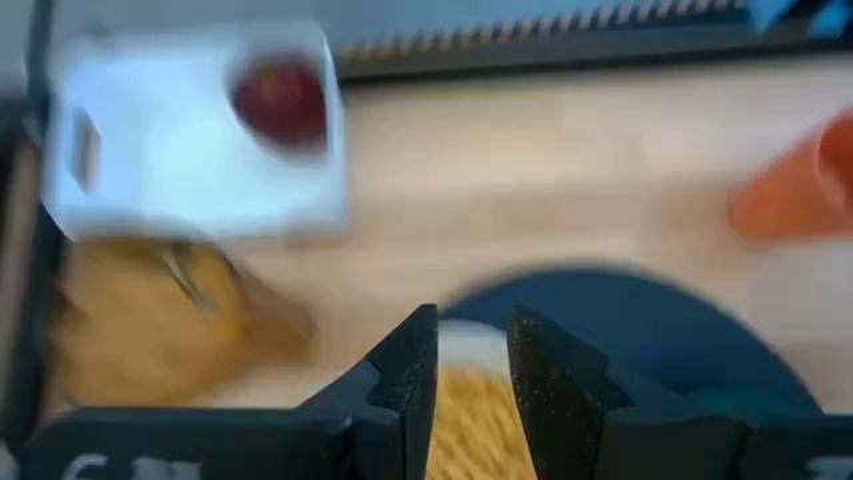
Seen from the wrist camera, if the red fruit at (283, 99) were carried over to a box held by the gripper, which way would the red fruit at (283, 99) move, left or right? right
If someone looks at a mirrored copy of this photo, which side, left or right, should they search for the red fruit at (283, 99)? right
